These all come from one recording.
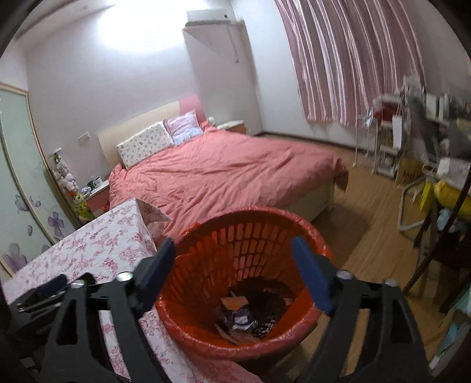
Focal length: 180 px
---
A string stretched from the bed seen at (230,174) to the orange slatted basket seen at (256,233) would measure 0.76 metres.
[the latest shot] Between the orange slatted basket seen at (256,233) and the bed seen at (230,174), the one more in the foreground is the orange slatted basket.
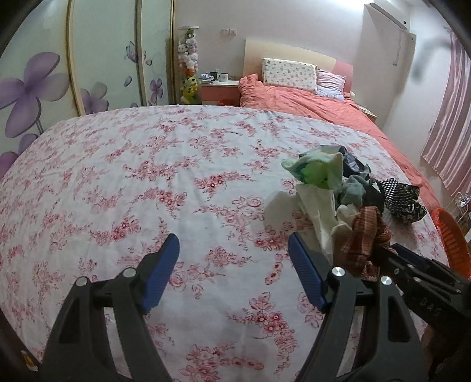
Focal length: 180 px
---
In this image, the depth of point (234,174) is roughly 0.24 metres.
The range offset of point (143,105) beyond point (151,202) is 1.19 metres.
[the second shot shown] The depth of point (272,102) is 1.27 metres.
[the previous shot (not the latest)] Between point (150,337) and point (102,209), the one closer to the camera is point (150,337).
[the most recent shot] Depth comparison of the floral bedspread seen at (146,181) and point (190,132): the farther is point (190,132).
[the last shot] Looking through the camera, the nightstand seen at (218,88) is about 1.77 metres away.
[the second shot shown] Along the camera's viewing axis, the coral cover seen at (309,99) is 1.54 metres out.
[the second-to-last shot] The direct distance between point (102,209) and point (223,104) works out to 2.32 metres.
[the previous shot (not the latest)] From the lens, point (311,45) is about 1.57 metres away.
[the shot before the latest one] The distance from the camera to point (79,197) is 1.69 metres.
